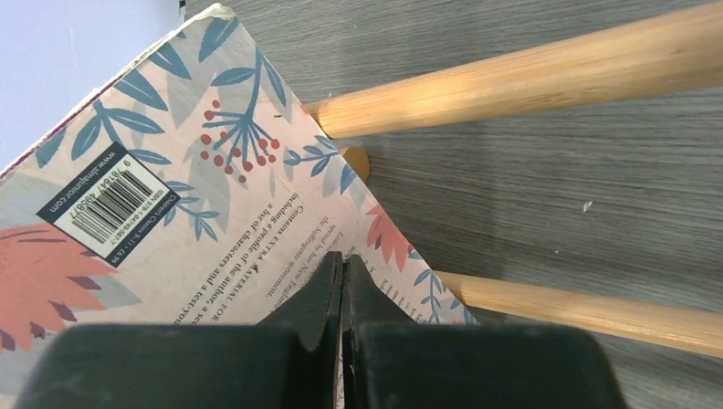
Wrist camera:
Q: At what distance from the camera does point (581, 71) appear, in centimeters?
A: 8.2 cm, roughly.
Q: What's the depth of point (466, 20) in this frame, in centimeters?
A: 23.1 cm or so.
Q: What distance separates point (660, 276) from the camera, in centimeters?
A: I'd estimate 17.9 cm.
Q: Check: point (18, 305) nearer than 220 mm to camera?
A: Yes.
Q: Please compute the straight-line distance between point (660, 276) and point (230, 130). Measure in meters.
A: Approximately 0.193 m.
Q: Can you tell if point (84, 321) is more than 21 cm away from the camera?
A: No.
